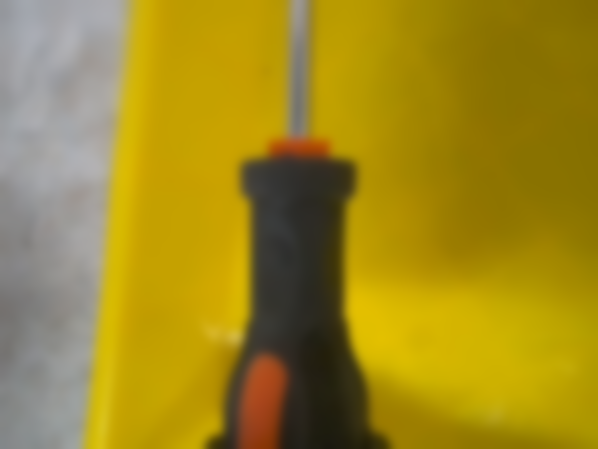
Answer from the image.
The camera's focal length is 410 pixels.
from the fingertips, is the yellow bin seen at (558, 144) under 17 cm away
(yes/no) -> yes
